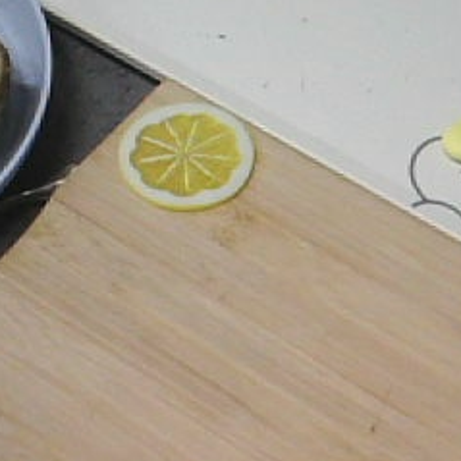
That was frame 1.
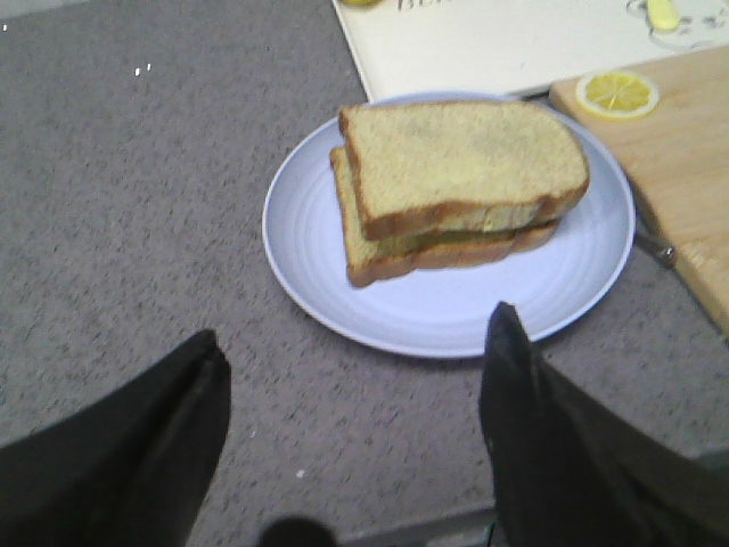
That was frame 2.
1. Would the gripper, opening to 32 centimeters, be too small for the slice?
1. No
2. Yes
1.
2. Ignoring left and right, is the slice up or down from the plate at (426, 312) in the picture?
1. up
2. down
1.
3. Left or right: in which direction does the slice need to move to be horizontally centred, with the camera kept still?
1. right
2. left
2.
